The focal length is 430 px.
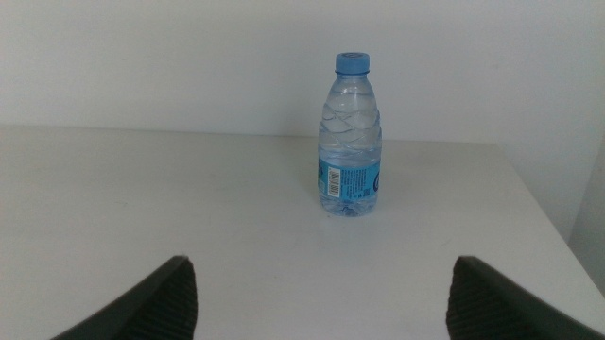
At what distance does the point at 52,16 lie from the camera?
2.015ft

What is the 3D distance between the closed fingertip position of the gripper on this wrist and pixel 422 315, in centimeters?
23.7

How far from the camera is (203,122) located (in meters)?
0.668

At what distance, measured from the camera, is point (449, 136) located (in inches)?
24.76

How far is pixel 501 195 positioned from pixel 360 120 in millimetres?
207

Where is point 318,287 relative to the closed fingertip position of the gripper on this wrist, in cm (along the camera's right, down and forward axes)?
(0.7, 6.6, 23.6)

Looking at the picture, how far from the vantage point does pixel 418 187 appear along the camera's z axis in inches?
20.06

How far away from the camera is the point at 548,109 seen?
593mm

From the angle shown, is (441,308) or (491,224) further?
(491,224)

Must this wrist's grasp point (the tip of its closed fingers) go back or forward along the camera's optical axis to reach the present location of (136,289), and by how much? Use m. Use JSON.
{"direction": "back", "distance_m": 0.025}

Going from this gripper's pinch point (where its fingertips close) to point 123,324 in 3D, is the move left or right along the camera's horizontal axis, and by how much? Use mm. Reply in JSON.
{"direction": "left", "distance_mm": 40}

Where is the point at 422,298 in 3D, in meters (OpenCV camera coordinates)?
(0.095, 0.102, 0.341)

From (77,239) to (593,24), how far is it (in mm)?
647

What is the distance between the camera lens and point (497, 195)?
0.492m

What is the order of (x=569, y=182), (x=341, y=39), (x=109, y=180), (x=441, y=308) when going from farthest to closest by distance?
(x=569, y=182)
(x=341, y=39)
(x=109, y=180)
(x=441, y=308)

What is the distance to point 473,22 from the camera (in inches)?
21.77

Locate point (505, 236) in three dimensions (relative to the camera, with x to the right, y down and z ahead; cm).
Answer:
(19.6, 6.4, 41.6)

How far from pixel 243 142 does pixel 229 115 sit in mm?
50

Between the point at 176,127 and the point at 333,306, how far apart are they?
444 mm

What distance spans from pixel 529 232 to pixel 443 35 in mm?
281

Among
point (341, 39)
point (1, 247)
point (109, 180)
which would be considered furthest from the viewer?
point (341, 39)

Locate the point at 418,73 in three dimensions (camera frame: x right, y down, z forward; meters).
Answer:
(0.160, -0.134, 0.591)

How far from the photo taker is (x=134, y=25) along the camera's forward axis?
0.607 meters

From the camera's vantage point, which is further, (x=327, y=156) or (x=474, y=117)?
(x=474, y=117)

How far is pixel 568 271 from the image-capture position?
1.209 feet

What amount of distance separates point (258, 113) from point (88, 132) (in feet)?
0.892
